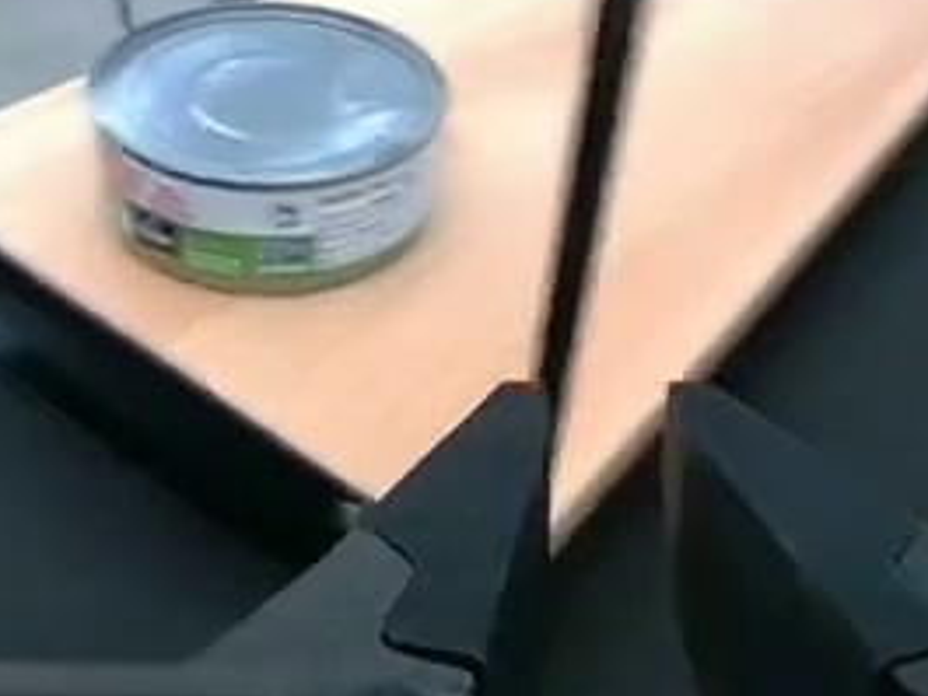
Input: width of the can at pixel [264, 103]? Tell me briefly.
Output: Something like 7.7 cm.
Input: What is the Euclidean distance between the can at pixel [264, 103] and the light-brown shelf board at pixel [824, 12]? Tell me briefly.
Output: The distance is about 24.2 cm.
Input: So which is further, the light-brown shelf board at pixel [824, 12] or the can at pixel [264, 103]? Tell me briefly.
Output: the light-brown shelf board
